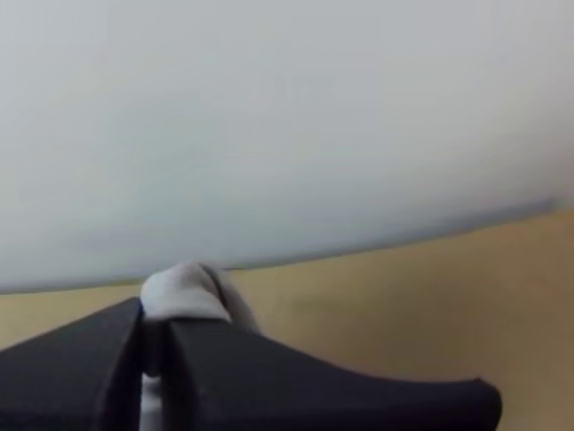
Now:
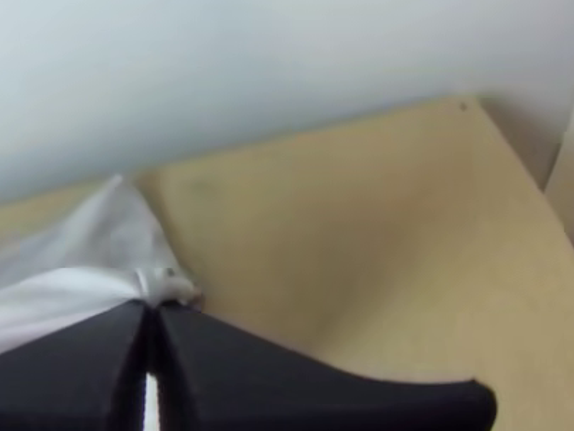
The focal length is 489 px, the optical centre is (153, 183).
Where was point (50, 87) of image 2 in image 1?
[101, 109]
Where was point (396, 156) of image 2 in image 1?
[554, 266]
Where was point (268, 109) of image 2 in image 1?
[394, 197]
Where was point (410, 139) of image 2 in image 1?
[562, 246]
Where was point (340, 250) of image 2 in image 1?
[526, 393]
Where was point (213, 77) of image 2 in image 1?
[341, 137]
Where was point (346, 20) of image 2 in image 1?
[504, 85]
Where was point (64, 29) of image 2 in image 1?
[149, 14]
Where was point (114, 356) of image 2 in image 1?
on the gripper
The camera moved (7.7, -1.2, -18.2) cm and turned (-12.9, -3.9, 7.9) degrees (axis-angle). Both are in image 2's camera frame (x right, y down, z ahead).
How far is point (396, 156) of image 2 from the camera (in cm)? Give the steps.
Match in image 1: (554, 266)
Lens distortion: too large to triangulate
Estimated depth ≈ 42.5 cm
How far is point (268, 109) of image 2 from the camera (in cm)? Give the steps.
Match in image 1: (394, 197)
Lens distortion: too large to triangulate
Estimated depth ≈ 49.6 cm
